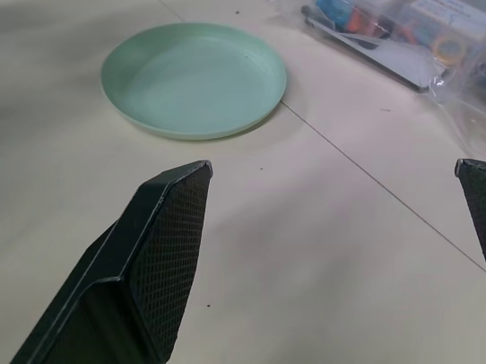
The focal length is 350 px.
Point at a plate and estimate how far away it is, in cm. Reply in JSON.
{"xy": [193, 77], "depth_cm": 39.6}
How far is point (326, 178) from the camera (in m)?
0.334
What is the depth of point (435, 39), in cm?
44.0
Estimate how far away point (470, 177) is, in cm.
9.4
